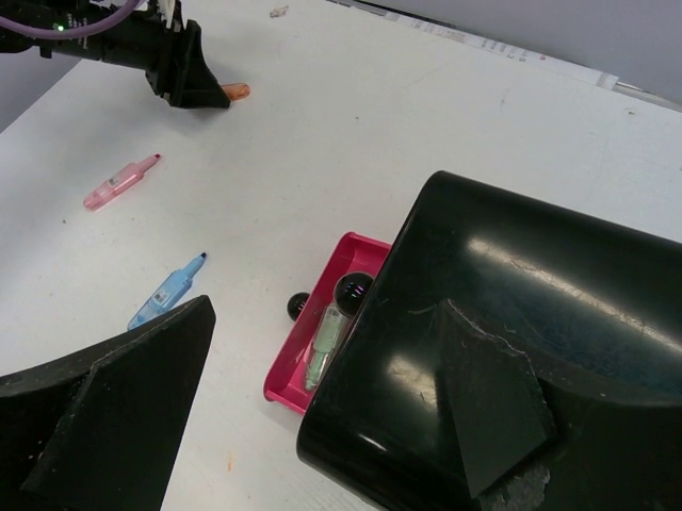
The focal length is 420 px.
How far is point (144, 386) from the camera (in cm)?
9.9
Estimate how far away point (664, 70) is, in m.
0.457
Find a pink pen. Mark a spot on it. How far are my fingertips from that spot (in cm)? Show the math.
Where the fingertips would meet: at (323, 308), depth: about 14.9 cm
Pink pen: at (131, 175), depth: about 54.5 cm
Ahead = object depth - fingertip depth = 54.5 - 14.9 = 39.6 cm
Right of the fingertips: about -26.9 cm
Down from the fingertips: about -13.0 cm
Total distance = sqrt(ahead^2 + right^2 + down^2) = sqrt(39.6^2 + (-26.9)^2 + (-13.0)^2) = 49.6 cm
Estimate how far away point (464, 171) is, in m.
0.460
